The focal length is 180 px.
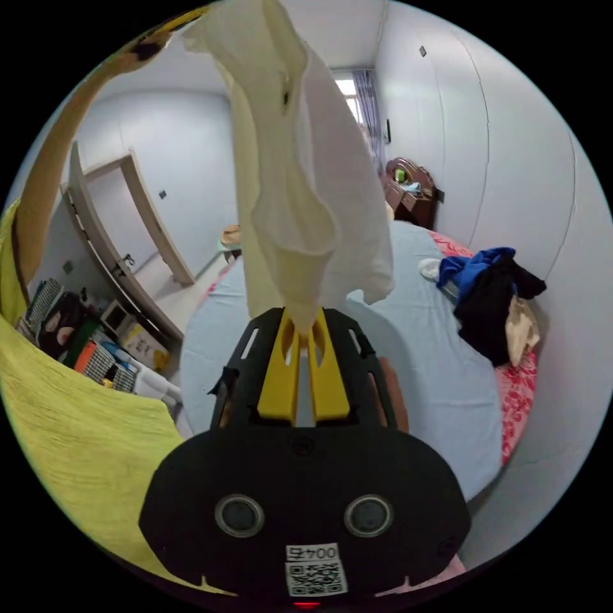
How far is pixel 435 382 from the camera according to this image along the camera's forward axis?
2.062ft

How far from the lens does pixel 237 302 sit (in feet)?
3.820

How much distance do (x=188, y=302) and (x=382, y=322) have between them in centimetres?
384.3

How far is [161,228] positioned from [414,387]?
4.719m

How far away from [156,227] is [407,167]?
5351 millimetres

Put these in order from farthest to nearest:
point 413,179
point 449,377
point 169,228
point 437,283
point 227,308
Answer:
point 169,228
point 413,179
point 227,308
point 437,283
point 449,377

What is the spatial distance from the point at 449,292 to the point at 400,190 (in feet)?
8.698

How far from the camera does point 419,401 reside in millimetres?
598

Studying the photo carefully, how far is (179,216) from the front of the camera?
10.636ft

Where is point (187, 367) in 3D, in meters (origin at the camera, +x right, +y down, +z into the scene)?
(-0.687, 0.322, 0.880)

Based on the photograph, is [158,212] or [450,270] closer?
[450,270]

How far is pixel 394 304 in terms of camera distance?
3.015 ft

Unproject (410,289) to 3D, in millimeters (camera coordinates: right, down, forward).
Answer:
(640, -138, 959)

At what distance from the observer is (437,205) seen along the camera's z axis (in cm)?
179.7

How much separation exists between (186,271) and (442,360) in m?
4.724

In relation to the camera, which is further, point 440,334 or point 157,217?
point 157,217

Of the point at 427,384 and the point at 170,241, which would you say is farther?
the point at 170,241

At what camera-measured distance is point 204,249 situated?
4.147m

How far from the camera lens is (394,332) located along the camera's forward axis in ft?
2.703

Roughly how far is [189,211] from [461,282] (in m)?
5.172

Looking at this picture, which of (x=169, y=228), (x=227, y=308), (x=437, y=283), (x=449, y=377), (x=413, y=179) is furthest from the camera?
(x=169, y=228)

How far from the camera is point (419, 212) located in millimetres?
2040

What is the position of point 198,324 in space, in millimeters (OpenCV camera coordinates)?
(-727, 84, 1096)
